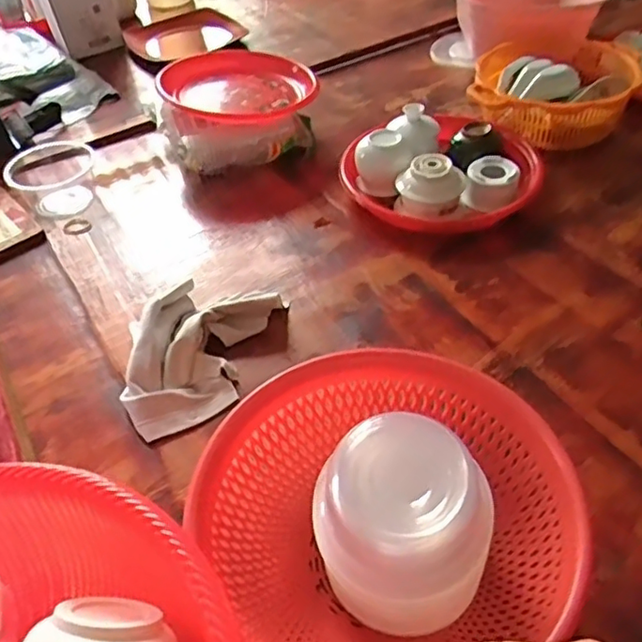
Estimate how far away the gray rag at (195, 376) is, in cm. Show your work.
Endpoints: (144, 307), (288, 306)
Physical span ≈ 14.2 cm
Apparent span = sqrt((288 - 144)^2 + (307 - 306)^2) = 144 px
Focal length ≈ 620 px
Distance = focal length * physical span / apparent span = 620 * 14.2 / 144 = 61.1 cm
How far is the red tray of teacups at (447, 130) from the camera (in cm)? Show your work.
Endpoints: (339, 173), (544, 173)
Physical span ≈ 26.5 cm
Apparent span = 544 - 339 = 205 px
Distance = focal length * physical span / apparent span = 620 * 26.5 / 205 = 80.1 cm
